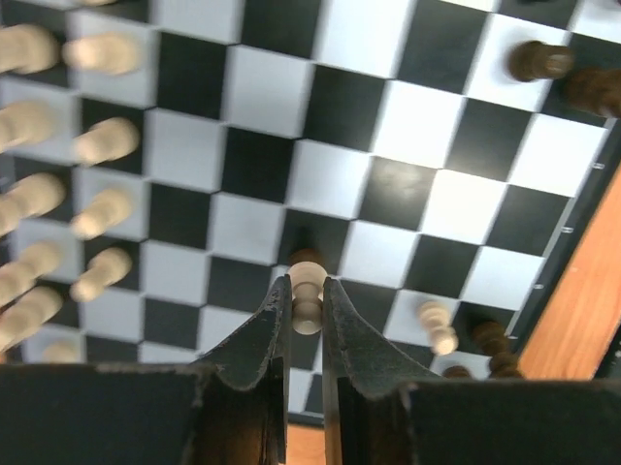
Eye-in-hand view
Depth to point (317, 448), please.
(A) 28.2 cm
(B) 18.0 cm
(A)
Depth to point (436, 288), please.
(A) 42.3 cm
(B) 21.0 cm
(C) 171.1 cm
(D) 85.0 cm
(B)
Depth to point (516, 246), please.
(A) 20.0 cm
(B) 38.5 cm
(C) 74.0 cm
(A)
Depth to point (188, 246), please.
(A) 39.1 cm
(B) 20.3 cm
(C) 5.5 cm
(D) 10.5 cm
(B)
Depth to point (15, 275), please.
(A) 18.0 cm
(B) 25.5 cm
(A)
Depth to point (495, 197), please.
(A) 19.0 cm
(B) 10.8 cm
(A)
